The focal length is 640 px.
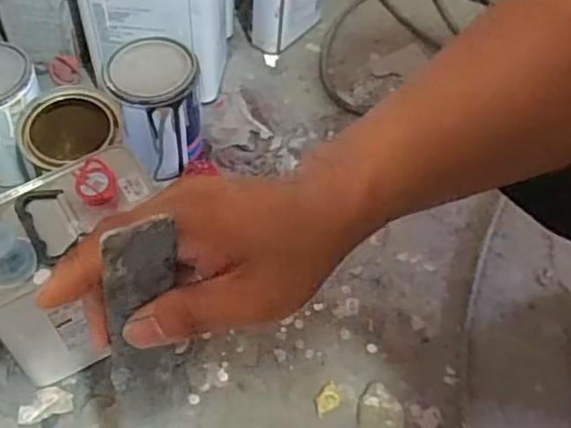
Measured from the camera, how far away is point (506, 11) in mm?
333

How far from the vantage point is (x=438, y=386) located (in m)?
0.628

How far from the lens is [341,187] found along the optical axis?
299mm

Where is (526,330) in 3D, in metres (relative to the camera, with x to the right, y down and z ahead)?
(0.223, 0.113, 0.669)

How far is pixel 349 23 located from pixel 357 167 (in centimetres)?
69.4

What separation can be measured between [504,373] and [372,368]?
12.0 centimetres

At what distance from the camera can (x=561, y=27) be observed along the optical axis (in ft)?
1.054

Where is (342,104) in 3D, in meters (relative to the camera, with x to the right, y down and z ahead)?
(0.066, -0.140, 0.854)

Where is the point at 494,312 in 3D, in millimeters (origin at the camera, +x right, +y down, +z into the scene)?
(200, 98, 685)

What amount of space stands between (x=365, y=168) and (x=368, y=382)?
0.369 metres

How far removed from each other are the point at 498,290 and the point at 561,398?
0.114 m

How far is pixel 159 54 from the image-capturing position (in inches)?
27.35

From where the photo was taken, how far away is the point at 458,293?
0.690m

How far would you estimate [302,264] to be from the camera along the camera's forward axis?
293mm

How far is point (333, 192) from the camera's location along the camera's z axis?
0.973 ft

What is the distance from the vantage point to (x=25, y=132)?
611 millimetres
